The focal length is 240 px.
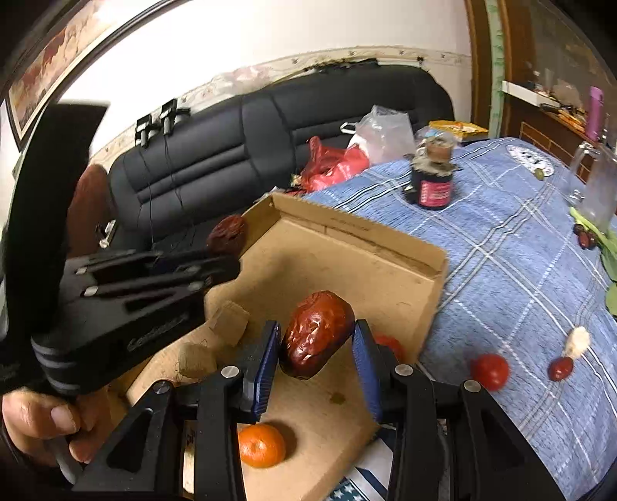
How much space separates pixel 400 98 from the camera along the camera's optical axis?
85.6cm

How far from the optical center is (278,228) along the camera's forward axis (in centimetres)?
27.8

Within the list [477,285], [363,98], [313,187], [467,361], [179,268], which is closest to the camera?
[179,268]

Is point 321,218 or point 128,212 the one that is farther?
point 128,212

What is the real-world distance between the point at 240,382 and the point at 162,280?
64mm

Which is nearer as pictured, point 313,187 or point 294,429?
point 294,429

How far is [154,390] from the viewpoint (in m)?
0.060

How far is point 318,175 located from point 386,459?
0.726 m

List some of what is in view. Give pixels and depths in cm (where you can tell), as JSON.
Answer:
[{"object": "larger glossy red date", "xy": [316, 333], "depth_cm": 10.6}, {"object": "small dark fruit", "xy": [559, 367]}, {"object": "blue checked tablecloth", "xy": [513, 278], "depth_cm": 18.4}, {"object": "red tomato", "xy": [389, 343]}, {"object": "dark jar", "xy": [432, 183], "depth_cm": 24.4}]

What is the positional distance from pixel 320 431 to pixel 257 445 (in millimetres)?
47

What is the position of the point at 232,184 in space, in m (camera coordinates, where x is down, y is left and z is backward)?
(-0.349, 0.356, -0.938)

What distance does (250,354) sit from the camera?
9.0cm

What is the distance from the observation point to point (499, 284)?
0.187m

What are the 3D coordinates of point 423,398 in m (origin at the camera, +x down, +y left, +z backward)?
(0.042, -0.035, -0.061)

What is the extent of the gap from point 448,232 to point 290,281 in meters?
0.185

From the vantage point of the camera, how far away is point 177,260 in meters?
0.146

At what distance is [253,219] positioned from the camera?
25.9cm

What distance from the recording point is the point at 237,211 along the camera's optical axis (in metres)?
1.001
